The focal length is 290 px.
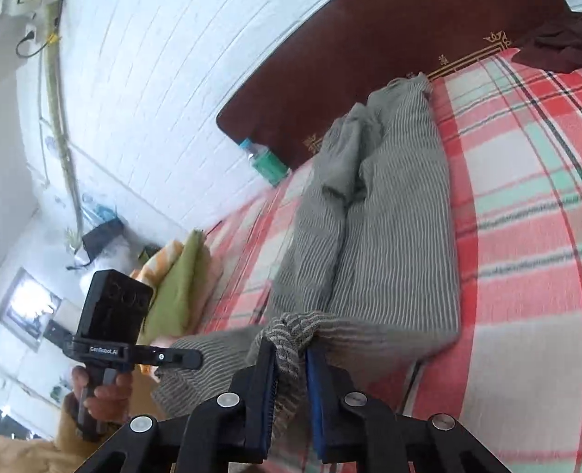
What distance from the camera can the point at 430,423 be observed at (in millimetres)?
59

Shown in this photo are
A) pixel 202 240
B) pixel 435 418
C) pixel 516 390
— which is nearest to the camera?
pixel 435 418

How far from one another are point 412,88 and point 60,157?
146.5 centimetres

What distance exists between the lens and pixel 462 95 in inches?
12.53

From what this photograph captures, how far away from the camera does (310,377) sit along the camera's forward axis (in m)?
0.09

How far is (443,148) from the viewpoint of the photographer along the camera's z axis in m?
0.28

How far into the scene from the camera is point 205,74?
60.4cm

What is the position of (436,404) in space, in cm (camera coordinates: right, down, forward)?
(9.5, 10.5, 14.2)

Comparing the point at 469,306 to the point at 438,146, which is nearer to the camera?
the point at 469,306

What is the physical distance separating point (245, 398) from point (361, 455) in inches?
1.49

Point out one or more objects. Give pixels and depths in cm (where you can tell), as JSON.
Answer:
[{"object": "plaid cover", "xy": [545, 270]}, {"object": "white brick wall", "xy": [175, 62], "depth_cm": 58.9}, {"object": "dark headboard", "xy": [383, 39], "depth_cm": 40.1}]

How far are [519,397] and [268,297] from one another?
33.2 cm

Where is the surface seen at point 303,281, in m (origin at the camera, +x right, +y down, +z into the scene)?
(0.014, 0.048, 0.302)

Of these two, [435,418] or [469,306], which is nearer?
[435,418]

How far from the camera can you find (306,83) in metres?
0.54

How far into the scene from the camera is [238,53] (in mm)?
539

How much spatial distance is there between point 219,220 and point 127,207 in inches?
22.22

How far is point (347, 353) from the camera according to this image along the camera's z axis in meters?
0.13
